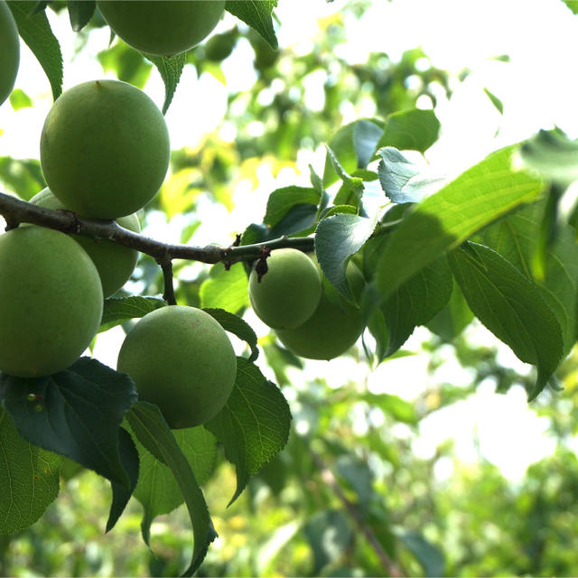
So how far away from us is the green leaf at pixel (454, 217) in this picture (cm)?
Maybe 26.6 centimetres.

Need the closer of the unripe green fruit at pixel (105, 149) and the cluster of green plums at pixel (306, 305) to the camera.
Going with the unripe green fruit.

So how far away from us is the spot at pixel (49, 353) in this picture (cm)?
About 29.5 centimetres from the camera.

